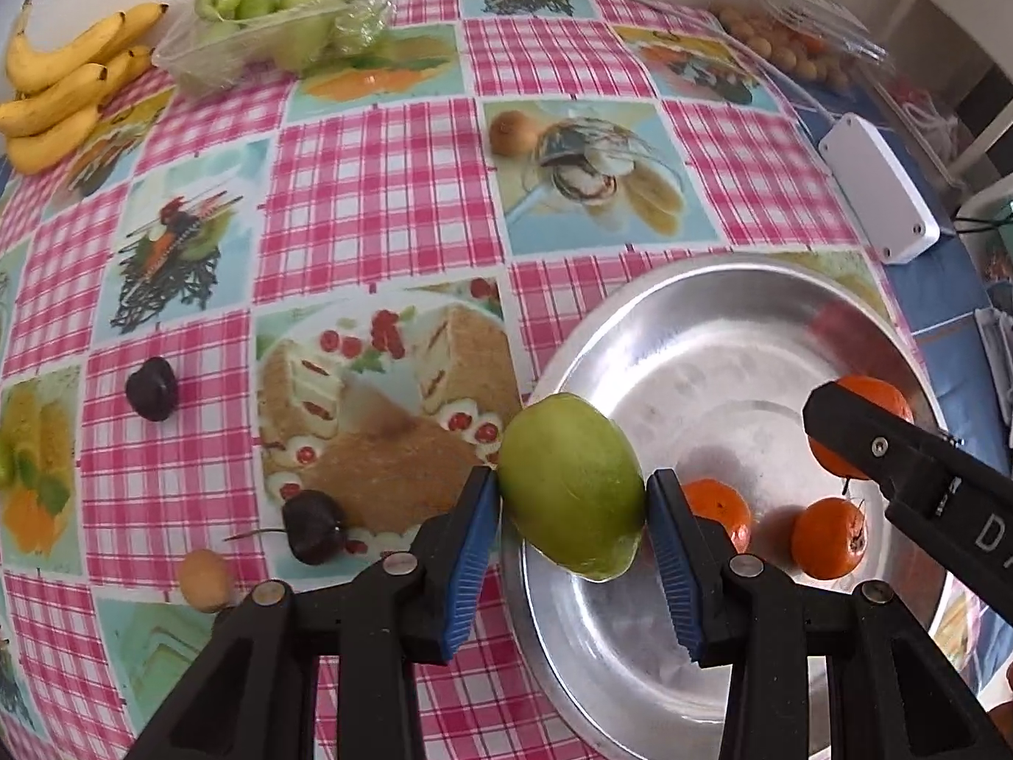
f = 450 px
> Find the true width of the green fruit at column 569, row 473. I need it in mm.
The width of the green fruit at column 569, row 473 is 46 millimeters.
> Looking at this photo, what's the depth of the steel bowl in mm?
The steel bowl has a depth from the camera of 201 millimeters.
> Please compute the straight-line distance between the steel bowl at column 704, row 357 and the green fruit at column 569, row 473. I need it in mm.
Measured point to point, the steel bowl at column 704, row 357 and the green fruit at column 569, row 473 are 117 millimeters apart.
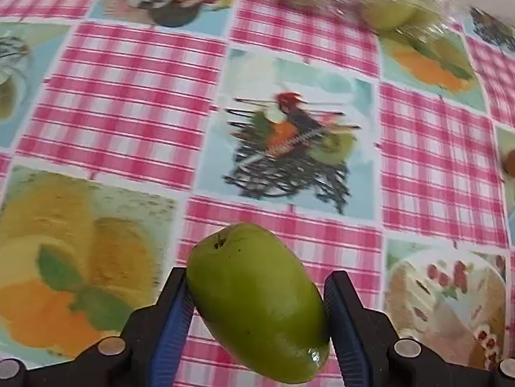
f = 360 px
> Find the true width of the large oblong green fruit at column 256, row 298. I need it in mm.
The width of the large oblong green fruit at column 256, row 298 is 32 millimeters.
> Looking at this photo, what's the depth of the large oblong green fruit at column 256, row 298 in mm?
The large oblong green fruit at column 256, row 298 has a depth from the camera of 92 millimeters.
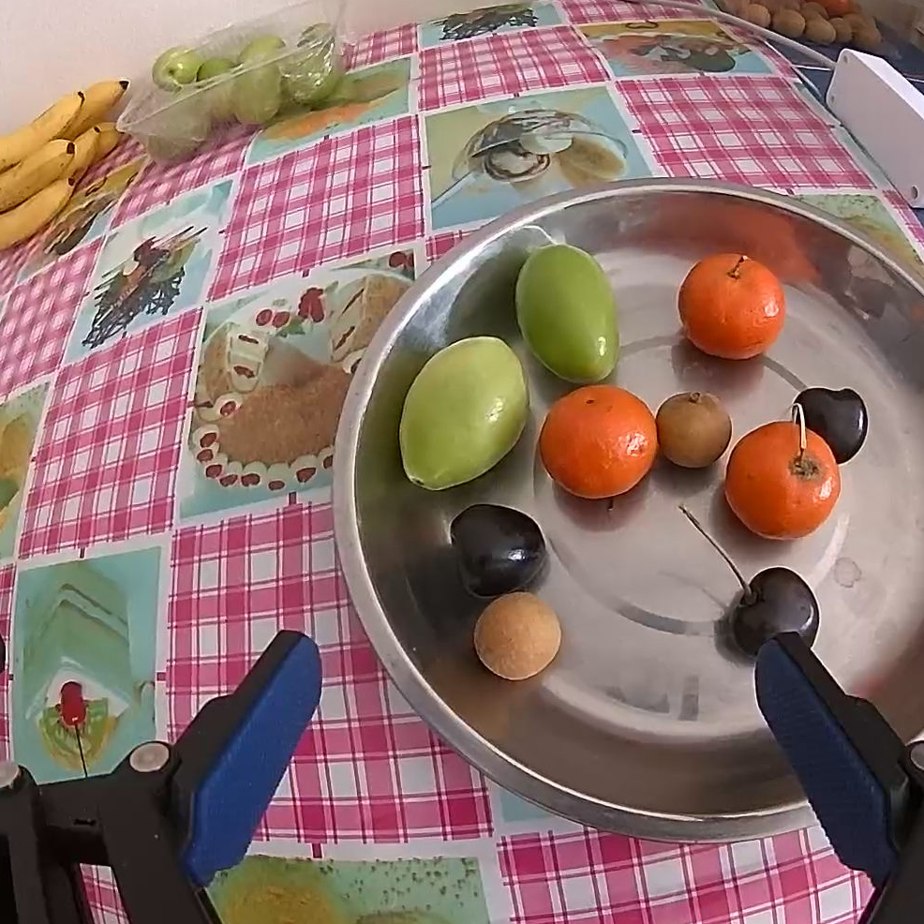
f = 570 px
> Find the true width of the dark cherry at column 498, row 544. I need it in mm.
The width of the dark cherry at column 498, row 544 is 27 millimeters.
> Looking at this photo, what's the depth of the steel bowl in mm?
The steel bowl has a depth from the camera of 159 millimeters.
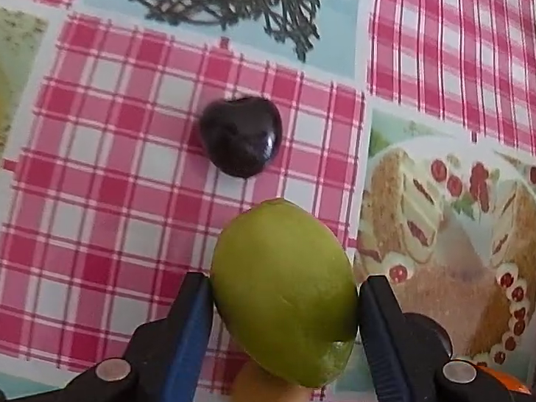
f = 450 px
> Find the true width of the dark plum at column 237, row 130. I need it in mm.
The width of the dark plum at column 237, row 130 is 26 millimeters.
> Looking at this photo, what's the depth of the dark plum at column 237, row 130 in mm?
The dark plum at column 237, row 130 has a depth from the camera of 141 millimeters.
